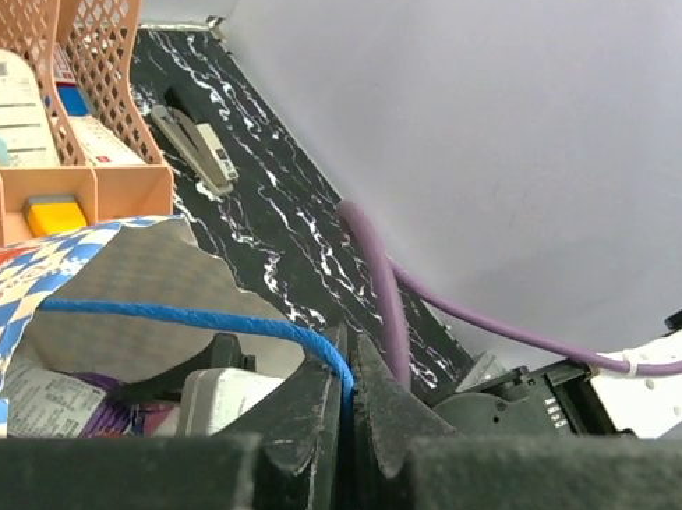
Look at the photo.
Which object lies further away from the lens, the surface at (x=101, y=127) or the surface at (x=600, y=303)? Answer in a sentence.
The surface at (x=600, y=303) is the more distant one.

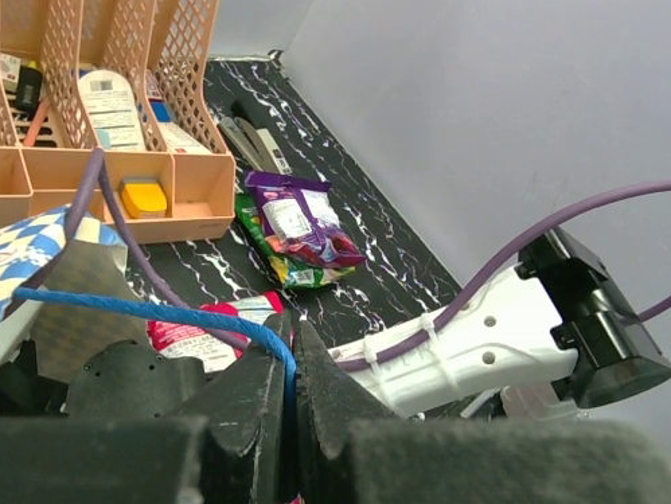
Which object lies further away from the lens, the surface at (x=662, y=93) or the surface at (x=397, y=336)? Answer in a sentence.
The surface at (x=662, y=93) is the more distant one.

